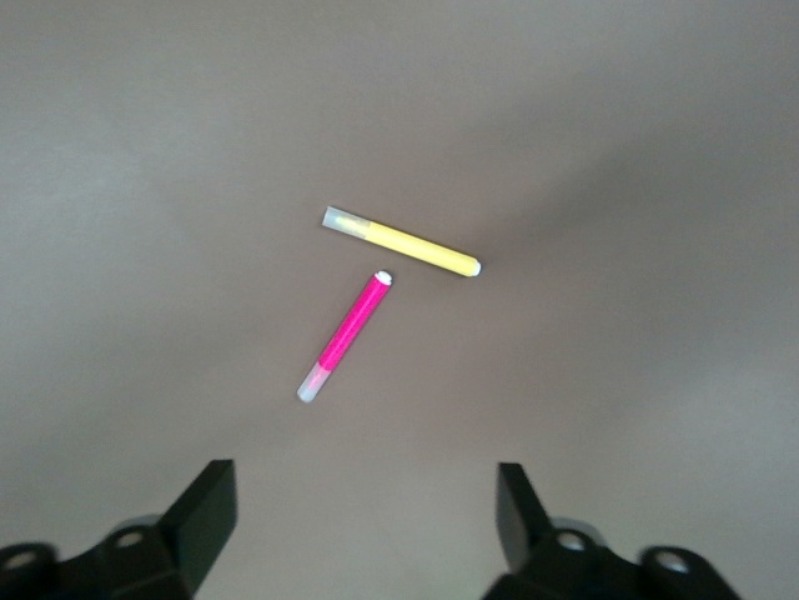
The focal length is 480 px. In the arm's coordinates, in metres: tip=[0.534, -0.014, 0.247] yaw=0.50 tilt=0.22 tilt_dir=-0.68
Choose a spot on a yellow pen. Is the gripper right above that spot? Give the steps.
Yellow pen: pixel (337, 219)
Going straight down, the gripper lands at: (359, 279)
Error right in the image ≈ -0.016 m
Error up in the image ≈ 0.051 m
Image right, in the arm's axes = (cos(yaw), sin(yaw)) = (cos(0.50), sin(0.50)) = (0.878, 0.479)
Image up, in the arm's axes = (-sin(yaw), cos(yaw)) = (-0.479, 0.878)
Move = error right * image right + error up * image up = -0.016 * (0.878, 0.479) + 0.051 * (-0.479, 0.878) = (-0.038, 0.037) m
New position = tip + move = (0.534, -0.014) + (-0.038, 0.037) = (0.496, 0.023) m
Length of the move = sqrt((-0.038)^2 + 0.037^2) = 0.053 m
Lined up (within 0.02 m)? 0.053 >= 0.02, so no
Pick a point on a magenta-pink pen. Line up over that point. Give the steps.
Magenta-pink pen: pixel (378, 284)
Going straight down, the gripper lands at: (359, 279)
Error right in the image ≈ 0.016 m
Error up in the image ≈ -0.004 m
Image right, in the arm's axes = (cos(yaw), sin(yaw)) = (cos(0.50), sin(0.50)) = (0.878, 0.479)
Image up, in the arm's axes = (-sin(yaw), cos(yaw)) = (-0.479, 0.878)
Move = error right * image right + error up * image up = 0.016 * (0.878, 0.479) + (-0.004) * (-0.479, 0.878) = (0.016, 0.004) m
New position = tip + move = (0.534, -0.014) + (0.016, 0.004) = (0.550, -0.010) m
Length of the move = sqrt(0.016^2 + 0.004^2) = 0.016 m
Lined up before the move (within 0.02 m)? 0.016 < 0.02, so yes
